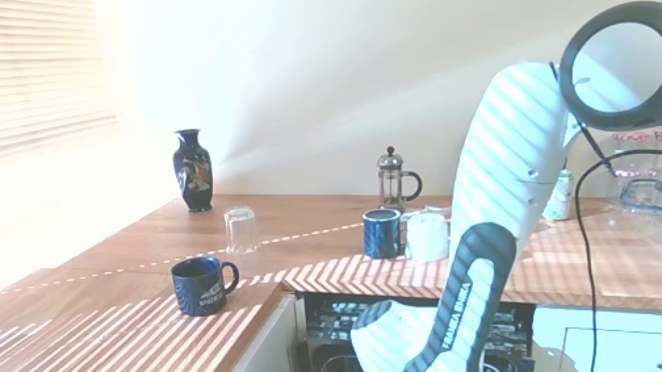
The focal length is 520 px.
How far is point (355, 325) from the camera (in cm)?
74.2
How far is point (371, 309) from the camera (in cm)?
75.4
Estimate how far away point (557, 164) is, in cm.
56.1
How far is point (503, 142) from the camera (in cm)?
54.7
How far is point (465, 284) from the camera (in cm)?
57.5
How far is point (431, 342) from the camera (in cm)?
60.8
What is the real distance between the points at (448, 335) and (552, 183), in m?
0.20
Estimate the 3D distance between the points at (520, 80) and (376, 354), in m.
0.38
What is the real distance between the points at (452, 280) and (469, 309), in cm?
3.7
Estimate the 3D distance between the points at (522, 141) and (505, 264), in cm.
13.0
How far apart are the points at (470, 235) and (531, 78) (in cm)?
17.0
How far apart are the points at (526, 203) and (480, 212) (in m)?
0.05
